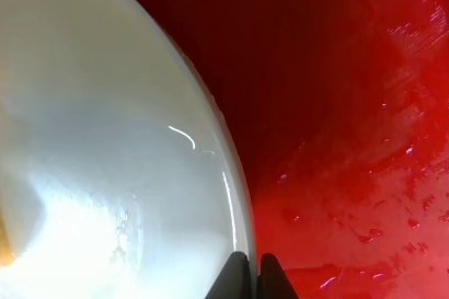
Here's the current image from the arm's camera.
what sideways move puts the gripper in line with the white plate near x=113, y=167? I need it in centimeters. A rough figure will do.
The side-to-side move that centers the gripper on the white plate near x=113, y=167 is 5 cm left.
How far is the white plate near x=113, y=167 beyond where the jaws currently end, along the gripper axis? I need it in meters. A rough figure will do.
The white plate near x=113, y=167 lies ahead of the gripper tips, along the gripper axis, by 0.04 m.
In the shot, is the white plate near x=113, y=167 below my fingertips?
No.
